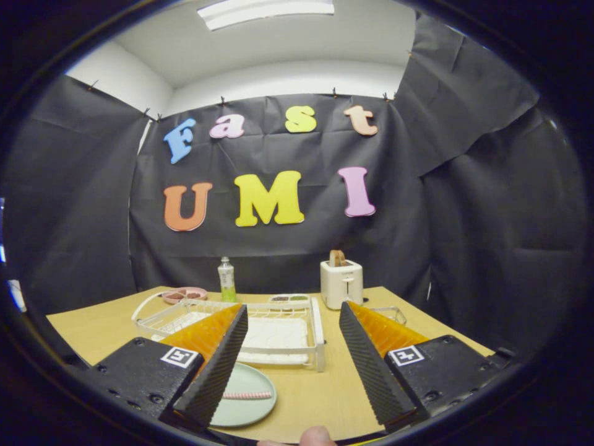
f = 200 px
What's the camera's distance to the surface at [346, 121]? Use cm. approx. 107.6 cm
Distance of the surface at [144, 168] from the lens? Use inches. approx. 38.7 in
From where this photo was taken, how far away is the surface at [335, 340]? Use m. approx. 0.357 m
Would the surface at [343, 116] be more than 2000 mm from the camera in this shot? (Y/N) N
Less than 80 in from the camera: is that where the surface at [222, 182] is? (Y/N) Y
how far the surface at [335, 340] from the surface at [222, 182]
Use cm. approx. 96.0 cm
